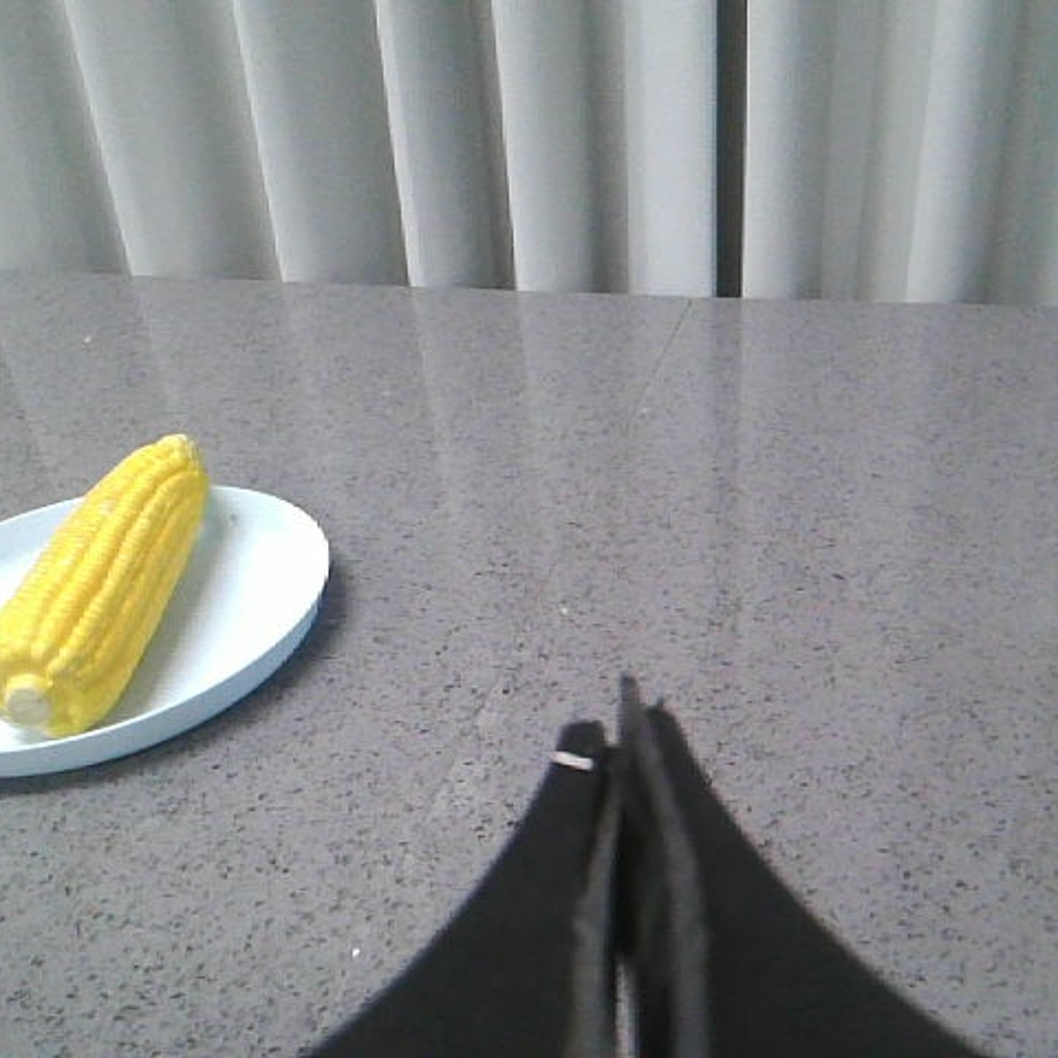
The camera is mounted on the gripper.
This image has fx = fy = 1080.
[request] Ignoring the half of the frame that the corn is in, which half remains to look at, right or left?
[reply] right
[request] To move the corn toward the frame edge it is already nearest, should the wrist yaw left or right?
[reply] right
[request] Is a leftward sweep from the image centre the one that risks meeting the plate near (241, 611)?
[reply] yes
